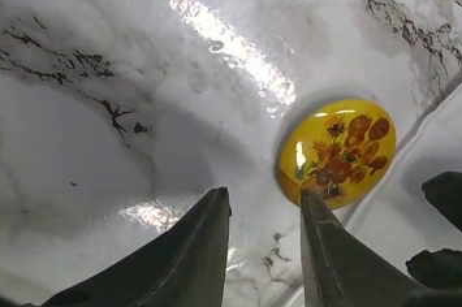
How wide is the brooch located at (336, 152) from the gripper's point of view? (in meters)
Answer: About 0.043 meters, judging by the image.
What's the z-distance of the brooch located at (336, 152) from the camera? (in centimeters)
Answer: Roughly 16.8 centimeters from the viewpoint.
